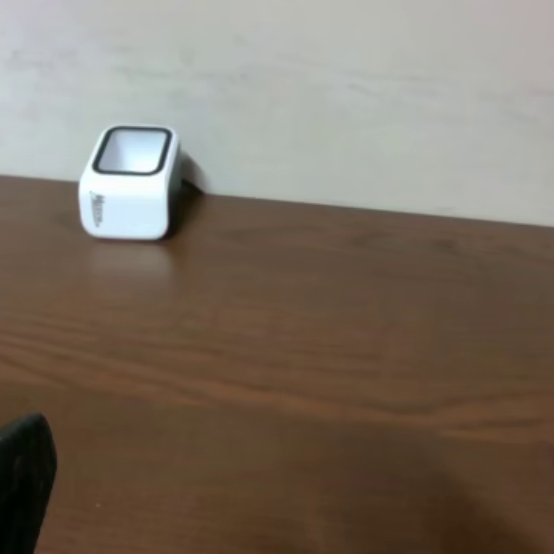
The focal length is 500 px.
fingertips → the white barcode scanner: 445 mm
